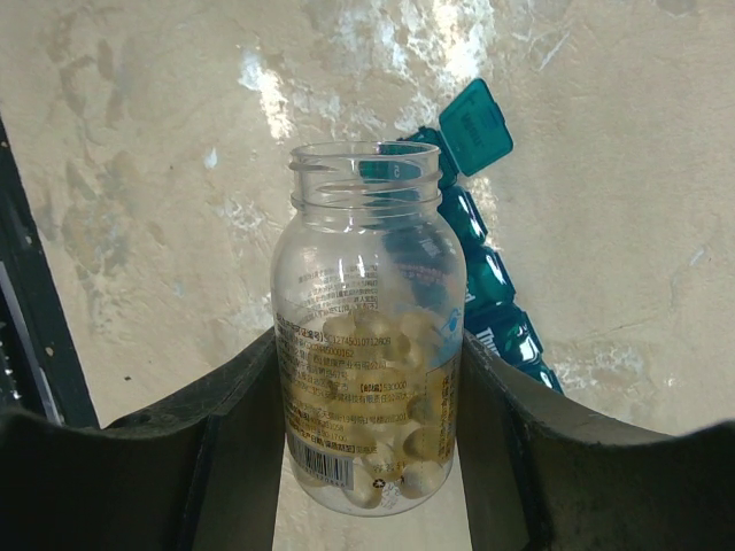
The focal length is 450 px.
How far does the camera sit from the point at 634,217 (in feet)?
0.68

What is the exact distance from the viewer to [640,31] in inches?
7.71

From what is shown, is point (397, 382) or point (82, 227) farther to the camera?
point (82, 227)

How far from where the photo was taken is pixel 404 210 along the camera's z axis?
9.9 centimetres

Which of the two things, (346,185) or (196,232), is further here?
(196,232)

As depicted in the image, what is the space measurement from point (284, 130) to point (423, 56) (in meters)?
0.07

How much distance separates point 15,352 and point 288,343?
0.24 metres

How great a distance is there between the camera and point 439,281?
0.10m

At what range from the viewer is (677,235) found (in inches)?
8.10

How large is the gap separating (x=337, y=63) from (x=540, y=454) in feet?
0.66

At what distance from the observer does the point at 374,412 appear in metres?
0.11

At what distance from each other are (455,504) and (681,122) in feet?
0.70

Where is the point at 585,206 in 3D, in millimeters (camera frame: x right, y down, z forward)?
(97, -36, 209)

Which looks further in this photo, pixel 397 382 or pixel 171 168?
pixel 171 168

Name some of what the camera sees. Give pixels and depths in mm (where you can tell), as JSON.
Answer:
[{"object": "teal pill organiser", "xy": [488, 276], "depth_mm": 196}, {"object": "clear uncapped pill bottle", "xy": [368, 333]}]

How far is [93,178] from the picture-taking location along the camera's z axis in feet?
0.77

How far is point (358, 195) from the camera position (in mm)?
97

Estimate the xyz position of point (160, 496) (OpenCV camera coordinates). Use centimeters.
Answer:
(-2.8, 2.7, 5.7)
